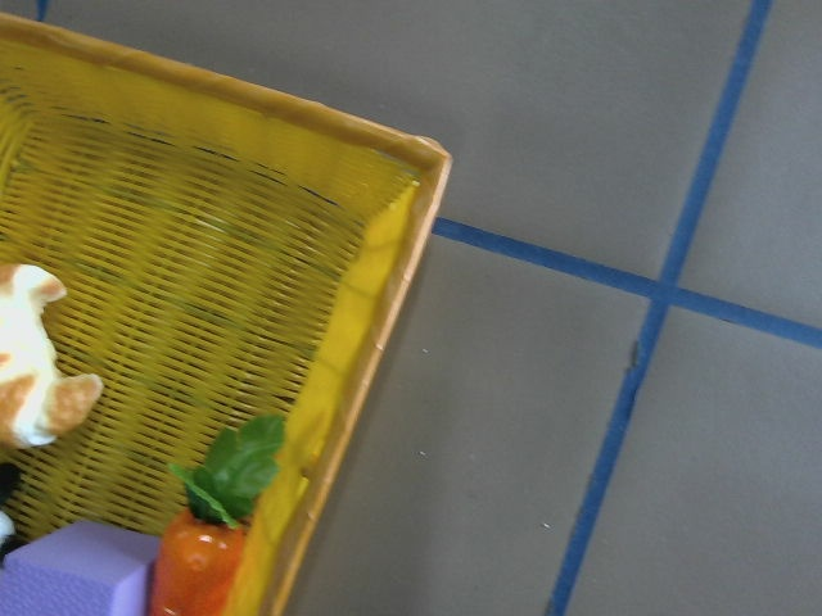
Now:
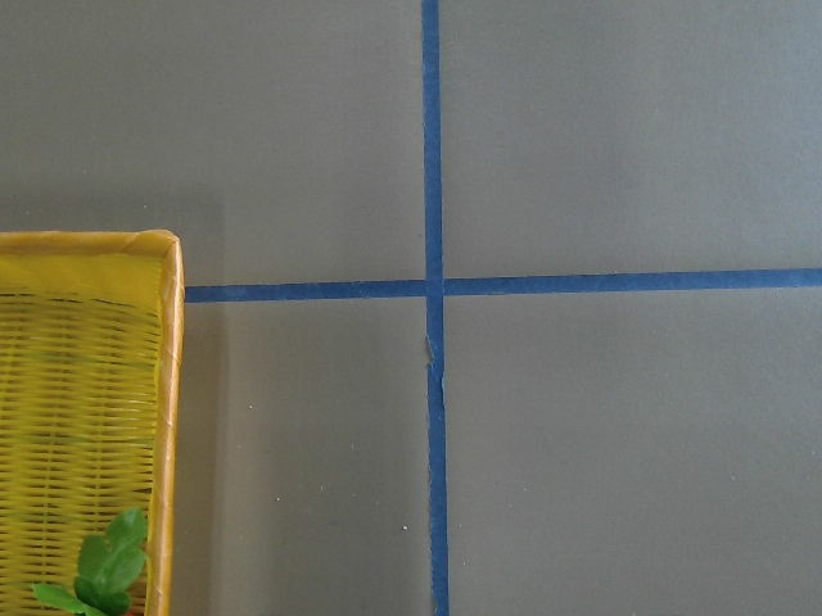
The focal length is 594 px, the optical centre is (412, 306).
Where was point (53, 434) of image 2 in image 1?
[211, 311]
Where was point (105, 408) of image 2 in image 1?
[275, 303]
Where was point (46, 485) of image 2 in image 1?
[186, 361]
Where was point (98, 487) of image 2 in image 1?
[240, 380]
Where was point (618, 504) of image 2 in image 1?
[777, 577]
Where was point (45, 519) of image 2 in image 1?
[173, 394]
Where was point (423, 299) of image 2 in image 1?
[646, 300]
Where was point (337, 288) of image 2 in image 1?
[558, 258]
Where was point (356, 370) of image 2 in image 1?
[549, 350]
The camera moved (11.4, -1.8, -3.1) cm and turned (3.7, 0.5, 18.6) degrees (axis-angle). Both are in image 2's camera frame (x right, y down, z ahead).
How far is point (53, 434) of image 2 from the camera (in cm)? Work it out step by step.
In image 1: (211, 311)
Lens distortion: small
With the camera's turn undone = (211, 311) rotated by (-3.7, -0.5, -18.6) degrees = (222, 414)
Parallax in x = 222 − 53 = 169 px
Pixels from centre = 222 − 412 = -190 px
Depth = (focal length × move right − pixels from centre × move ahead) ÷ parallax = (594 × 11.4 − (-190) × (-3.1)) ÷ 169 = (6771.6 − 589) ÷ 169 = 6182.6 ÷ 169 = 36.6 cm
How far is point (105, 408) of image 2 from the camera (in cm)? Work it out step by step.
In image 1: (275, 303)
Lens distortion: small
With the camera's turn undone = (275, 303) rotated by (-3.7, -0.5, -18.6) degrees = (281, 386)
Parallax in x = 281 − 105 = 176 px
Pixels from centre = 281 − 412 = -131 px
Depth = (focal length × move right − pixels from centre × move ahead) ÷ parallax = (594 × 11.4 − (-131) × (-3.1)) ÷ 176 = (6771.6 − 406.1) ÷ 176 = 6365.5 ÷ 176 = 36.2 cm
